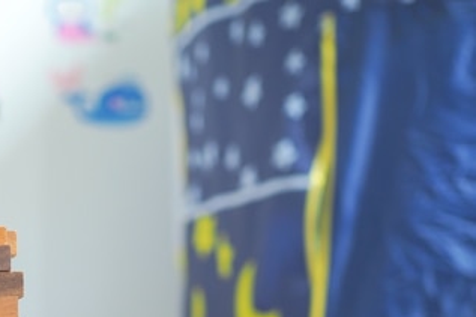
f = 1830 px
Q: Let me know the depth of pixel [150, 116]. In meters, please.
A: 2.59
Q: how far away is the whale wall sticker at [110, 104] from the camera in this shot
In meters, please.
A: 2.59
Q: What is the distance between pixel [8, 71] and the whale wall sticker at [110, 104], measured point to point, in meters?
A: 0.15
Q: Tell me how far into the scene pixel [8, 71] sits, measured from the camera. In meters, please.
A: 2.58
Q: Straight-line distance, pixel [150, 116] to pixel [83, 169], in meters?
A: 0.12
